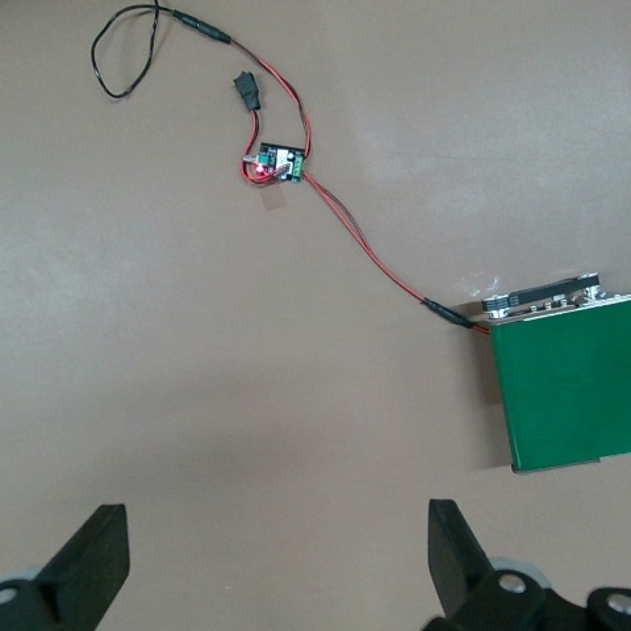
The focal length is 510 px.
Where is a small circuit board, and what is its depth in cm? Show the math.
Location: (275, 158)
Edge pixels: (257, 158), (301, 165)
Size in pixels = sqrt((301 - 257)^2 + (165 - 158)^2) = 45 px
Real size: about 4.8 cm
Distance = focal length * real size / size in pixels = 510 * 4.8 / 45 = 54.4 cm
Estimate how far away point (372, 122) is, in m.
0.541
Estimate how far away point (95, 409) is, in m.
0.605
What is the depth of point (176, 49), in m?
0.549
